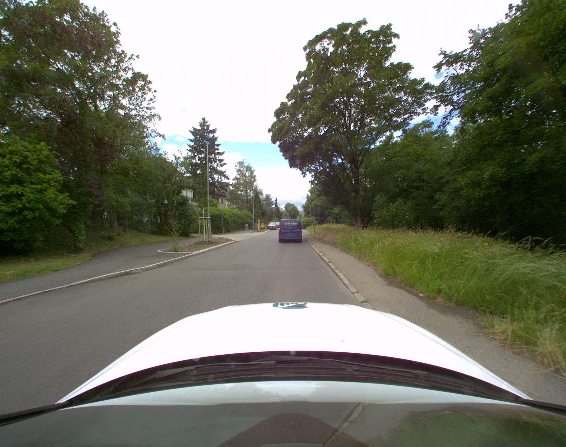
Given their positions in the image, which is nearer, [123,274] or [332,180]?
[123,274]

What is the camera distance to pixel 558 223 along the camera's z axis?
11686mm

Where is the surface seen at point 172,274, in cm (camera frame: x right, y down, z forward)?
(-349, 157, 644)

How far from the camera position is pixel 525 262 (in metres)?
3.60

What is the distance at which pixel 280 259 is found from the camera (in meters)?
8.79

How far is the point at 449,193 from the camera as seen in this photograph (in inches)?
529

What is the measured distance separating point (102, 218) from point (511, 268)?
807 inches

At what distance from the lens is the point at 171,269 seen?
23.3 feet

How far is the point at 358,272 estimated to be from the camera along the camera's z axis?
6144 mm

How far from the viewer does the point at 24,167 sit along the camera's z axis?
7.31 meters

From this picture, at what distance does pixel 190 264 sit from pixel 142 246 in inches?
310

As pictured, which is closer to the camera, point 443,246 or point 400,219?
point 443,246

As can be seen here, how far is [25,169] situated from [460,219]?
75.5 ft

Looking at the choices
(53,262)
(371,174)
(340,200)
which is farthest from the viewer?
(371,174)

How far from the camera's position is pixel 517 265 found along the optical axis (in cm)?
361

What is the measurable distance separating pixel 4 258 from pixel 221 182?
40.8m

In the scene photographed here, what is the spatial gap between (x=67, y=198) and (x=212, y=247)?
6.53 meters

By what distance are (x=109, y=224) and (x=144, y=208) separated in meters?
3.09

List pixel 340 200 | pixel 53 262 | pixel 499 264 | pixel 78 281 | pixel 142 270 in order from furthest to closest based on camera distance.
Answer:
1. pixel 340 200
2. pixel 53 262
3. pixel 142 270
4. pixel 78 281
5. pixel 499 264

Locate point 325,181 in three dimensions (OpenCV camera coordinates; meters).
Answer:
(3.61, -3.84, 20.06)

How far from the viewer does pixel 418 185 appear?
2559cm

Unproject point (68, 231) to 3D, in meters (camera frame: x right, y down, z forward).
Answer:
(-12.18, 0.51, 11.84)
